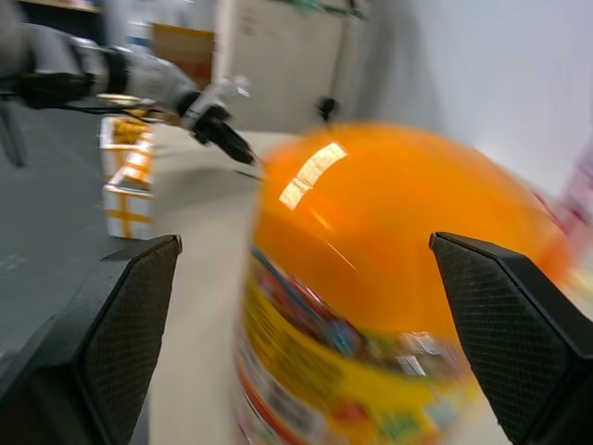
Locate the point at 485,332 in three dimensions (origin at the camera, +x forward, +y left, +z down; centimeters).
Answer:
(7.7, -4.1, 2.4)

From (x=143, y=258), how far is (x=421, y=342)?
0.09m

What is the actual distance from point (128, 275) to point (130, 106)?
0.47 meters

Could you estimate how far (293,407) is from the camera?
0.15m

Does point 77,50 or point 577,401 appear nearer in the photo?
point 577,401

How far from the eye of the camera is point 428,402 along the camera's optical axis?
0.13 metres

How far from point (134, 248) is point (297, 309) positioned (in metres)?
0.06

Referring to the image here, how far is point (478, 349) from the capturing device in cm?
7.9

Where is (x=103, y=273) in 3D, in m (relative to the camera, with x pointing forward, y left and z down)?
(0.073, 0.038, 0.011)

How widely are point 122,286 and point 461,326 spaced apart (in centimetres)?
7.7

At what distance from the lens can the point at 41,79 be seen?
1.239 ft

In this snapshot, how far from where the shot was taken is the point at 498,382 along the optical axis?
0.07 m

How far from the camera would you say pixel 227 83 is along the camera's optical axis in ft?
1.78

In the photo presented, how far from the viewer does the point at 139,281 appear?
76 millimetres

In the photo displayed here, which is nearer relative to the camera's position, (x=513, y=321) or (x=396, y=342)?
(x=513, y=321)

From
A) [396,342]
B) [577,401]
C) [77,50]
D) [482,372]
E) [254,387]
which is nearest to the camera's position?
[577,401]

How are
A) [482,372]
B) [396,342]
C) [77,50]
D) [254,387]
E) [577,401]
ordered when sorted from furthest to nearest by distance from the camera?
[77,50], [254,387], [396,342], [482,372], [577,401]

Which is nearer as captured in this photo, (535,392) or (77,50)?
(535,392)

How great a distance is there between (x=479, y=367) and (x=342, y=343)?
52 millimetres

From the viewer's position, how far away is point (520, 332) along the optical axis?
0.216 ft

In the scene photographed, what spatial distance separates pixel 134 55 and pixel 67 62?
0.09 m

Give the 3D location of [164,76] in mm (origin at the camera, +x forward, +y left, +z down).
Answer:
(486, 168, -192)

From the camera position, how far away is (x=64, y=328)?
60mm
